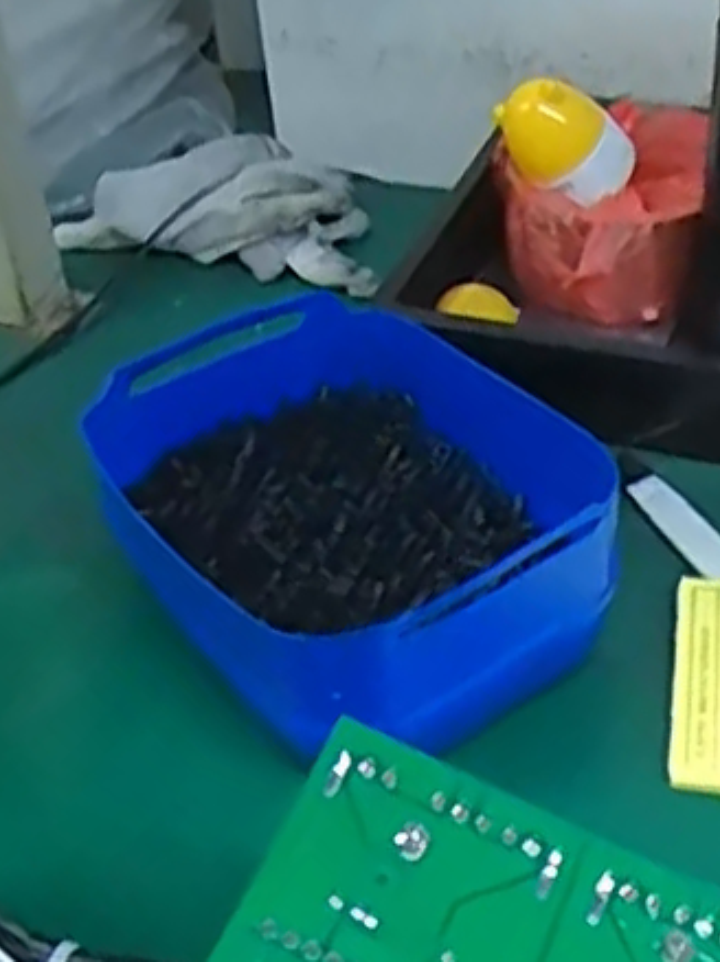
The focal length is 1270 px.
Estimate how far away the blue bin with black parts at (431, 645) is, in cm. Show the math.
Edges: (106, 524), (617, 524)
Actual size ≈ 19.8 cm
Size in the image = 617 − 106 = 511 px
Depth = focal length × actual size ÷ size in the image = 1270 × 19.8 ÷ 511 = 49.2 cm
